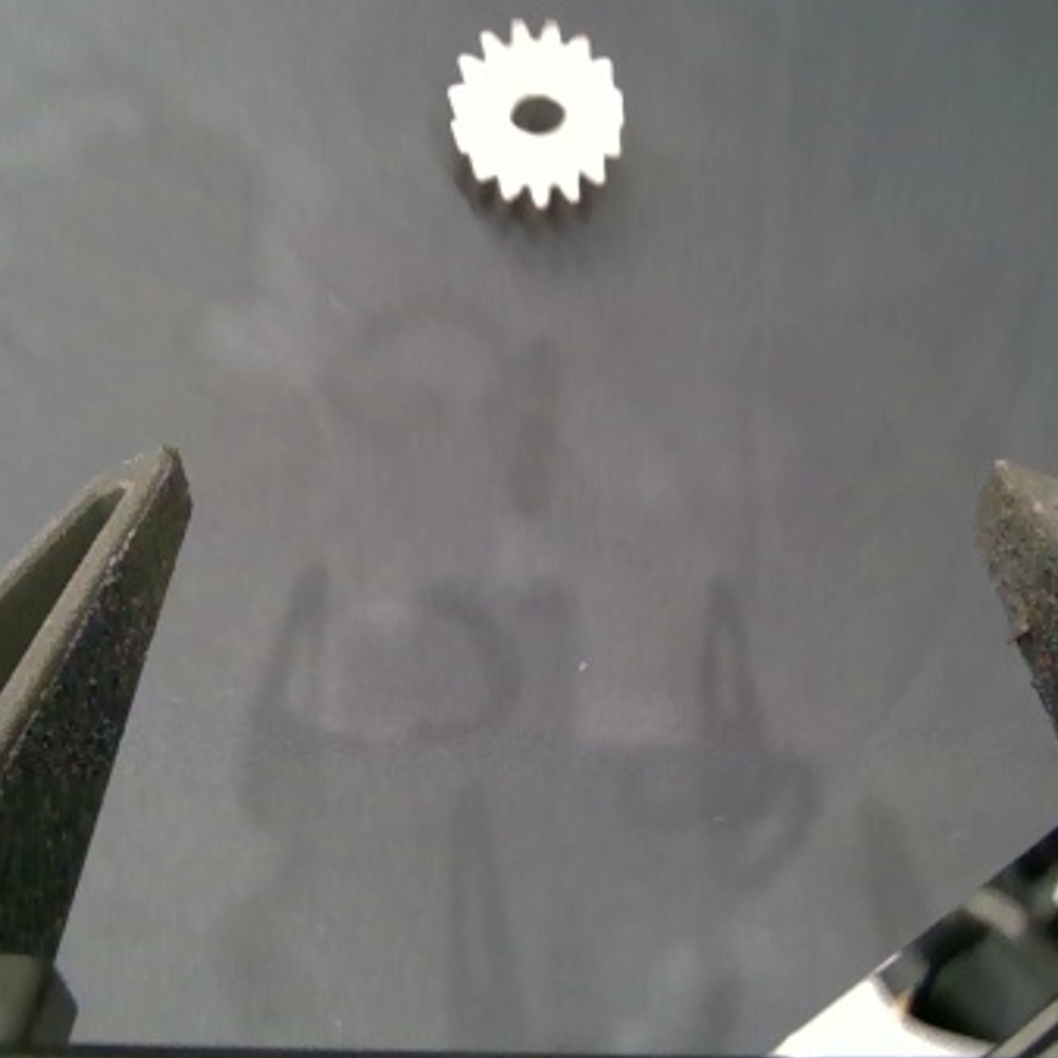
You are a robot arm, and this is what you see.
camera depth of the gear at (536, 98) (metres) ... 0.251
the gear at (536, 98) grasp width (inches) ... 1.6
